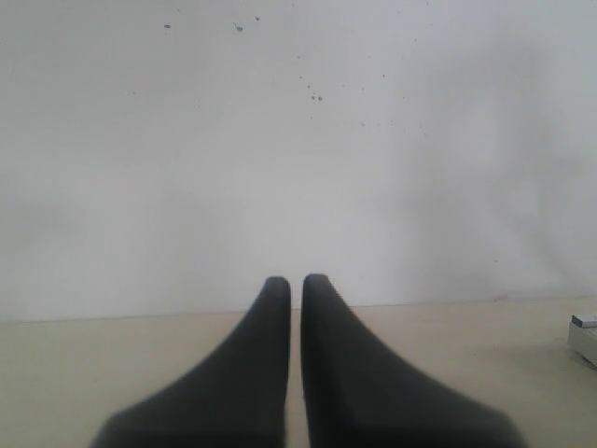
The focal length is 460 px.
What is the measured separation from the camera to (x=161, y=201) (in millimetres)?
703

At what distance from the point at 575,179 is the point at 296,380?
530 millimetres

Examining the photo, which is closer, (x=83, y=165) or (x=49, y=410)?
(x=49, y=410)

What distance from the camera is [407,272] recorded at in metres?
0.738

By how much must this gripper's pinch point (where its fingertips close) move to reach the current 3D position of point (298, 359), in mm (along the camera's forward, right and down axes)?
(-6, -1, 7)

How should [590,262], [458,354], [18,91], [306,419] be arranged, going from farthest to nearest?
[590,262] → [18,91] → [458,354] → [306,419]

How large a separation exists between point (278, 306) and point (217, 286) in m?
0.654

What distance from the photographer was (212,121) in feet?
2.253

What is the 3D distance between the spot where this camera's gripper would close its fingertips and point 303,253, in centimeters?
60.8

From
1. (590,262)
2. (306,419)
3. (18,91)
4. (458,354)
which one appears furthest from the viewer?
(590,262)

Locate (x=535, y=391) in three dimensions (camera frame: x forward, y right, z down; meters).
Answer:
(0.514, 0.265, 0.209)

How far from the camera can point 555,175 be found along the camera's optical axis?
72.1 centimetres

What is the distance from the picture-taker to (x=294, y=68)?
26.75 inches

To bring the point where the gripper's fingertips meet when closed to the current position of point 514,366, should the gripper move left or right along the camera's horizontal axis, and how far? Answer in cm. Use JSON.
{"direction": "right", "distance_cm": 26.2}

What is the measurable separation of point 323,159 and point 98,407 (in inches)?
17.15

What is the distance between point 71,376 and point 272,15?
551 mm

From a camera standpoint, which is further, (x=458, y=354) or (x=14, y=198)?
(x=14, y=198)

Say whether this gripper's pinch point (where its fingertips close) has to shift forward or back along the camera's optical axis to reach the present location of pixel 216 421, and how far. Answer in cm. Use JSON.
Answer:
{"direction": "back", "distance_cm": 6.6}

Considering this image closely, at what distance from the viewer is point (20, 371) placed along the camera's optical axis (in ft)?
1.934

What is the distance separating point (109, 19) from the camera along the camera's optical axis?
65.7 centimetres

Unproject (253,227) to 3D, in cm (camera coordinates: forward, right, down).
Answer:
(71.5, -6.8, 3.8)

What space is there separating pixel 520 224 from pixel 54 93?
733 millimetres

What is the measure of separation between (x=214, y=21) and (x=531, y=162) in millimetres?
524

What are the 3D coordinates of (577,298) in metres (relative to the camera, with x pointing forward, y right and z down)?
(0.748, 0.453, 0.153)

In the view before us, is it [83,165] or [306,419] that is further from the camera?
[83,165]

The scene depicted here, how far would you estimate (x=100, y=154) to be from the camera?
687 millimetres

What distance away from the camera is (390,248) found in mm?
731
